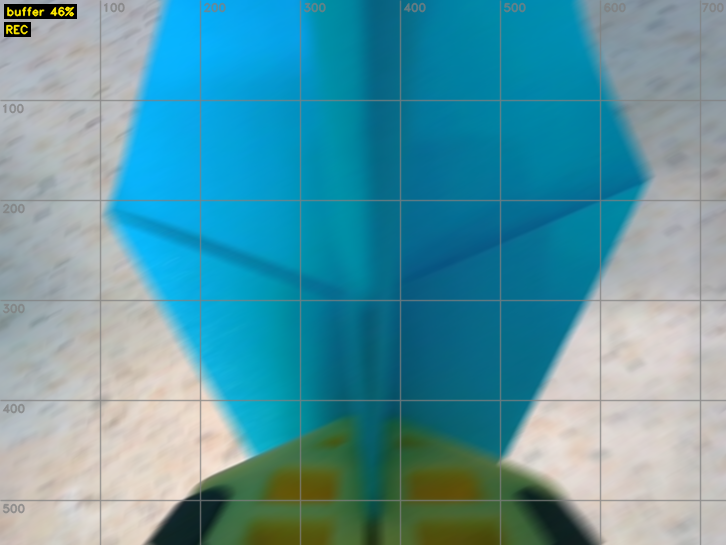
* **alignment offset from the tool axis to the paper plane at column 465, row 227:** Right: 0.7 in, up: 1.7 in.
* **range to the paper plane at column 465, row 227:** 3.4 in.
